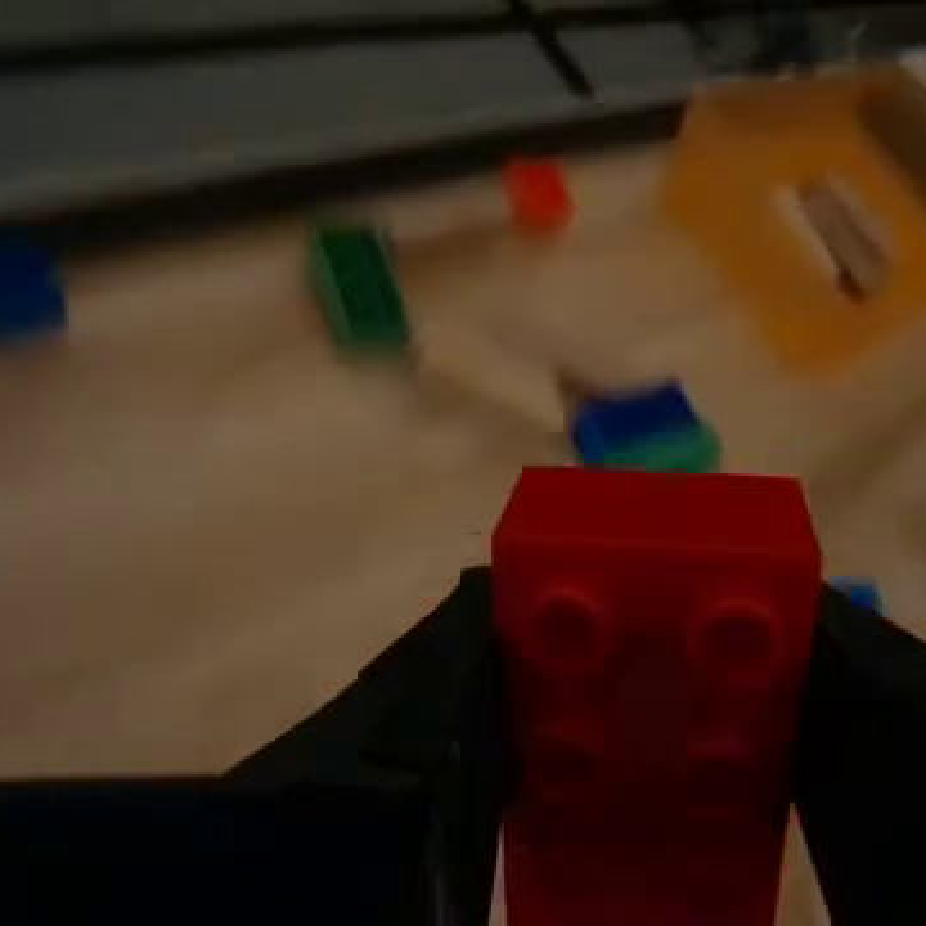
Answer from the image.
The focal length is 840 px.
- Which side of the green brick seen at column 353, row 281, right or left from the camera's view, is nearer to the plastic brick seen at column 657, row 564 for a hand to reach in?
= right
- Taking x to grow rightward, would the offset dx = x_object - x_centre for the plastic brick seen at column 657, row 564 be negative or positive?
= positive
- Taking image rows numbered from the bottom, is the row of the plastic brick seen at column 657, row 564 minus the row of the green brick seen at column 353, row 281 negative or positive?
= negative
